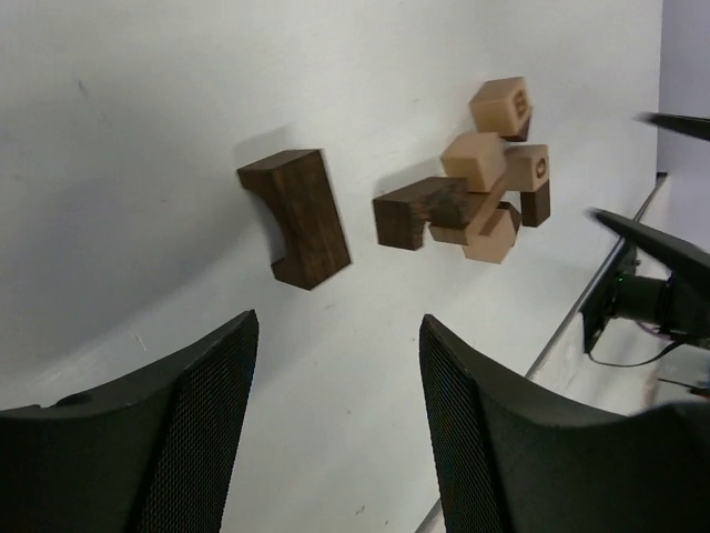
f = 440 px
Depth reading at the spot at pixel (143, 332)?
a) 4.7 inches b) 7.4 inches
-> b
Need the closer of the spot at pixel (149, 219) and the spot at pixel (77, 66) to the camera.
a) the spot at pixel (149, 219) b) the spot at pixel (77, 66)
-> b
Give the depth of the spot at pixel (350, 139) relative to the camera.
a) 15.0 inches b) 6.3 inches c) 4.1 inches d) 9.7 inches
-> d
